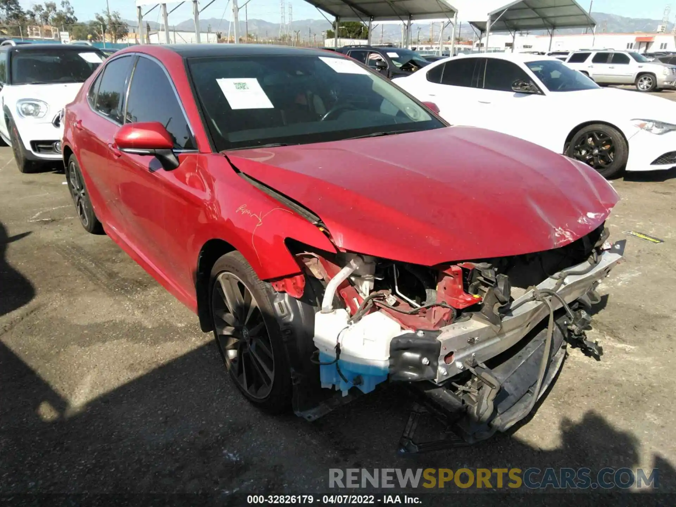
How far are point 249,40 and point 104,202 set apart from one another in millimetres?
35010

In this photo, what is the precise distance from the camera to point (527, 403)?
218 cm

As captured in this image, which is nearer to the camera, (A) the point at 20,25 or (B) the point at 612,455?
(B) the point at 612,455

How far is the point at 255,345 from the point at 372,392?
680 mm

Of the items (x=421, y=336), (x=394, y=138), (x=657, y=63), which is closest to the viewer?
(x=421, y=336)

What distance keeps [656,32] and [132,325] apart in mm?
89557

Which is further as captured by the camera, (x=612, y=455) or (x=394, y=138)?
(x=394, y=138)

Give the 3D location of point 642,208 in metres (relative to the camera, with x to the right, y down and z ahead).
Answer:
(3.46, -0.51, 5.77)

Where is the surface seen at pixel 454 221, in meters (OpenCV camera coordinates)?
(0.46, -0.13, 2.01)

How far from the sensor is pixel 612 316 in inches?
136

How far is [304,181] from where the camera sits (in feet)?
7.14

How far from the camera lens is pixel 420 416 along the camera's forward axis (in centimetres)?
234

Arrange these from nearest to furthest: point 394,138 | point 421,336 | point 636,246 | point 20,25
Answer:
1. point 421,336
2. point 394,138
3. point 636,246
4. point 20,25

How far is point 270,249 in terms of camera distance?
6.73 ft

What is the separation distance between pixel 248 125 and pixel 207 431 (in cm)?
157

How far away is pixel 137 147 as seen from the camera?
2531 mm

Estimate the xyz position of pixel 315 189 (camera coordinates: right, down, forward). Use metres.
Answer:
(-0.09, -0.27, 2.12)

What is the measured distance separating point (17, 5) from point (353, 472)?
7709cm

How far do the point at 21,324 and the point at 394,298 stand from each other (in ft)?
8.74

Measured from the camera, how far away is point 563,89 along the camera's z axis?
7250 mm

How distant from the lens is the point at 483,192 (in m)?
2.21

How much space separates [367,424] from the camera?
2457 mm
